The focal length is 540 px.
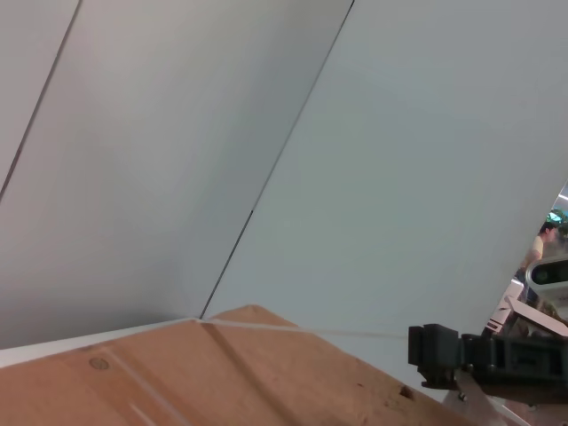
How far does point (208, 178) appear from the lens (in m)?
0.872

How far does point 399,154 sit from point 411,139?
0.097 ft

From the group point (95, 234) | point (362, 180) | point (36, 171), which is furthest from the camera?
point (362, 180)

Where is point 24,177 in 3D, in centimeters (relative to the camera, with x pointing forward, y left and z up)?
(64.5, 30.0, 4.5)

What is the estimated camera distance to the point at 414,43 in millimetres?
886

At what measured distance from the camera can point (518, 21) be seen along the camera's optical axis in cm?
81.0

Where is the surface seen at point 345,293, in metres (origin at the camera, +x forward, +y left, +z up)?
(0.901, -0.113, -0.130)

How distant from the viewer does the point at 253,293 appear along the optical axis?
38.83 inches

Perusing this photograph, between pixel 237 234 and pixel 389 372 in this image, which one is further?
pixel 237 234

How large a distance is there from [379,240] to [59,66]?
0.533m

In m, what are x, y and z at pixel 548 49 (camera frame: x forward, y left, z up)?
(0.788, -0.391, 0.240)

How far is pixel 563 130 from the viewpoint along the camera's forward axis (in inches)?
30.47

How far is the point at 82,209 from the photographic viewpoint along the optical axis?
2.375ft

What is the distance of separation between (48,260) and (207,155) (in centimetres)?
27.7

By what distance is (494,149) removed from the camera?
0.813 metres

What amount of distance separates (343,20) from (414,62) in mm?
154

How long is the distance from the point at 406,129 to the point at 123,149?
444 mm

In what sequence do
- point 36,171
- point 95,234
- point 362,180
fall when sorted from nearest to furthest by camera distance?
1. point 36,171
2. point 95,234
3. point 362,180

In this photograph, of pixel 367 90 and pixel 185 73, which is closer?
pixel 185 73

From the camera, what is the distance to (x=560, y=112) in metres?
0.776

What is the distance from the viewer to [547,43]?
0.790 meters

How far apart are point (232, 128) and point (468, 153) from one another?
14.42 inches

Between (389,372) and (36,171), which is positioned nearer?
(36,171)
